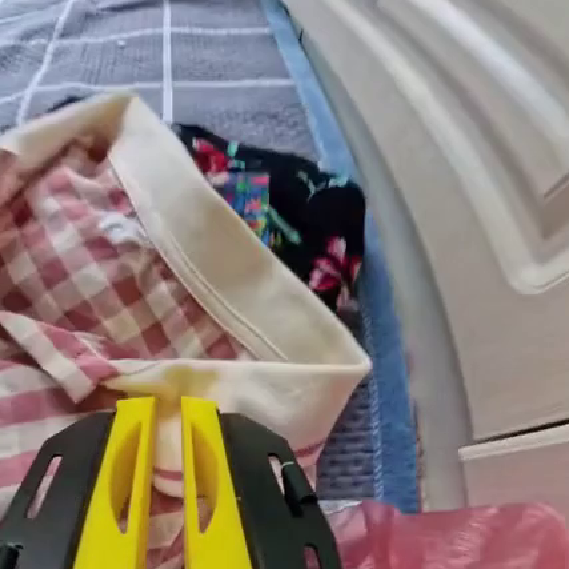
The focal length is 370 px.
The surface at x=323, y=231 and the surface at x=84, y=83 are 327 millimetres apart.
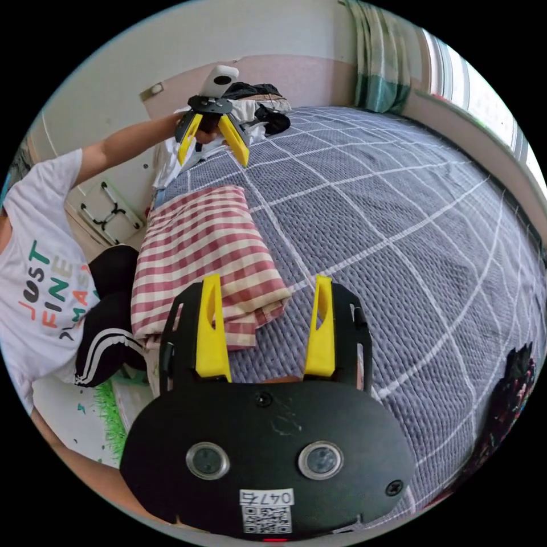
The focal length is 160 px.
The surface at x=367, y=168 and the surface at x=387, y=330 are 397 millimetres apart.
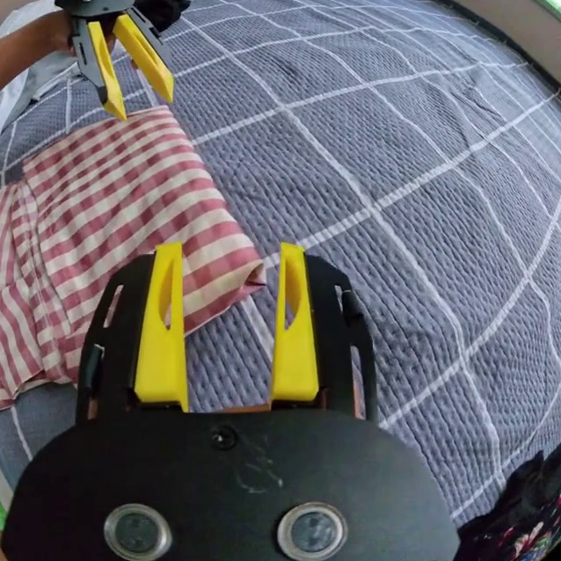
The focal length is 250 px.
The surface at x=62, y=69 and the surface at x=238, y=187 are 543 millimetres apart.
